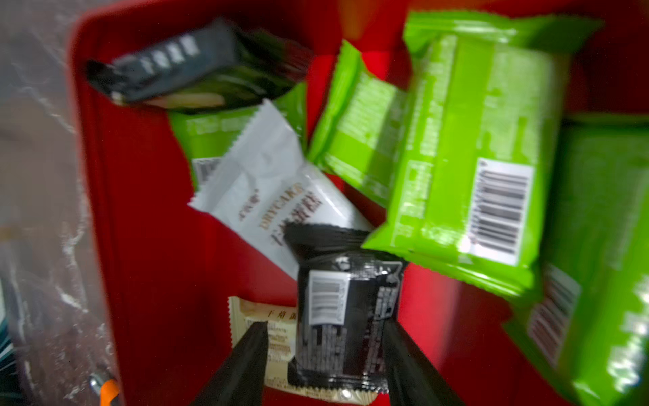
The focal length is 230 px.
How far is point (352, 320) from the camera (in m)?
0.089
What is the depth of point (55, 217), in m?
0.224
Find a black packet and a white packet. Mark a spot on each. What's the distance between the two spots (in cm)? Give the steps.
Black packet: at (350, 279), depth ≈ 8.6 cm
White packet: at (264, 188), depth ≈ 9.3 cm
Difference across the image ≈ 4.7 cm
Depth difference = 9.3 - 8.6 = 0.7 cm
Total distance = √(difference across the image² + depth difference²) = √(4.7² + 0.7²) = 4.8 cm
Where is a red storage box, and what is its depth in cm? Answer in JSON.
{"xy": [176, 263], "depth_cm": 13.6}
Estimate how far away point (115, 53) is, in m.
0.091
